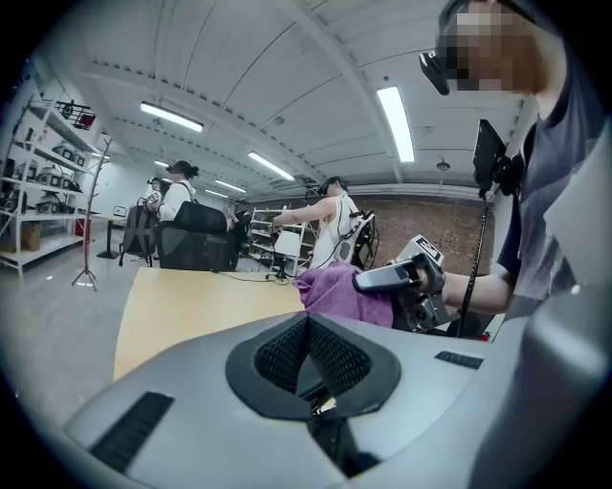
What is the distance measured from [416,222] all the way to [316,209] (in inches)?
105.43

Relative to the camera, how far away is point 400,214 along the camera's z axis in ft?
9.060

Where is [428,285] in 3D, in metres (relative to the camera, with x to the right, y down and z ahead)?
(0.177, 0.061, 0.171)

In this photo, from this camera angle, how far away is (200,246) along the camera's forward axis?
2.600ft

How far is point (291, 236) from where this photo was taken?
112.5cm

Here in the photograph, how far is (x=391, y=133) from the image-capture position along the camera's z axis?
1332 mm

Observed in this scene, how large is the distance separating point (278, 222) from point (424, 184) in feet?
9.339

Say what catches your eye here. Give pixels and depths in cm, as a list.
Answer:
- cloth [339,286]: 17.8 cm

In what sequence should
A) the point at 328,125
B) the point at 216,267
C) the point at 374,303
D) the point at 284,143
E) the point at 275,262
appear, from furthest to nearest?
the point at 275,262, the point at 284,143, the point at 328,125, the point at 216,267, the point at 374,303

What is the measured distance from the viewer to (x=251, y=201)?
5.287 m

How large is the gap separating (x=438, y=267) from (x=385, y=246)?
308.3cm

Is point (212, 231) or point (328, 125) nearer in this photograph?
point (212, 231)

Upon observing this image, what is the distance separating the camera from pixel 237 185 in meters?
4.889

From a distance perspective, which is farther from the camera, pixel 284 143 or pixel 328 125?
pixel 284 143

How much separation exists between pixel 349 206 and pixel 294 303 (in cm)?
79.4

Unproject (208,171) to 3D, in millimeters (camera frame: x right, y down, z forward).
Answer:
(-3611, -2658, 4388)

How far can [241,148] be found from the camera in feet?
9.528

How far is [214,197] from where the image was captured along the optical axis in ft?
16.830
